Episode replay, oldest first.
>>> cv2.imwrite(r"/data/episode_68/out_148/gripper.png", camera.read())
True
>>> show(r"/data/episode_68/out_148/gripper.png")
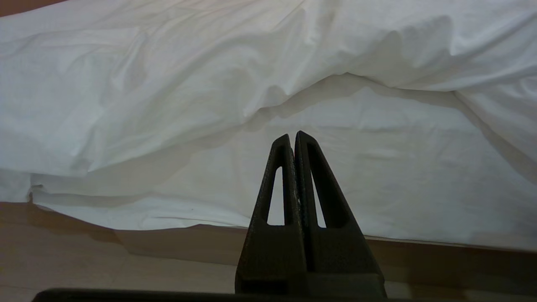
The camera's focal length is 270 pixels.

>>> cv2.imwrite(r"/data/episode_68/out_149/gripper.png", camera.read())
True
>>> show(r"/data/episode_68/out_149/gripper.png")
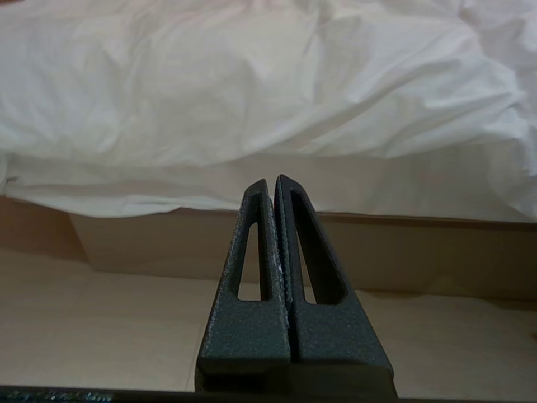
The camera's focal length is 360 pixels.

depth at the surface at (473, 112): 42.8 centimeters
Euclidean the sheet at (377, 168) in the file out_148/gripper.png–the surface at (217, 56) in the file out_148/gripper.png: 27.2 centimeters
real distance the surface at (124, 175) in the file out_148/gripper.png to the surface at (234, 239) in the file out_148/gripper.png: 29.2 centimeters
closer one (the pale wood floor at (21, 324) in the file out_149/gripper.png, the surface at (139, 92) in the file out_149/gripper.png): the surface at (139, 92) in the file out_149/gripper.png
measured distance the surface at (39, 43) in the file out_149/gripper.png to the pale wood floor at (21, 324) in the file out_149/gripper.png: 64.9 centimeters
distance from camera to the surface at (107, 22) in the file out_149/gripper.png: 57.2 centimeters
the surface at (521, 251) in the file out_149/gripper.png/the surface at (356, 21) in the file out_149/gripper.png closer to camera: the surface at (356, 21) in the file out_149/gripper.png
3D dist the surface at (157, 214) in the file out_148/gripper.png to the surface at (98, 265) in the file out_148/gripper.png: 44.0 centimeters
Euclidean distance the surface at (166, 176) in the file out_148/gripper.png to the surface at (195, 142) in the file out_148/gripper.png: 10.8 centimeters
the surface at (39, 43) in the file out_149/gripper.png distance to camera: 53.7 centimeters
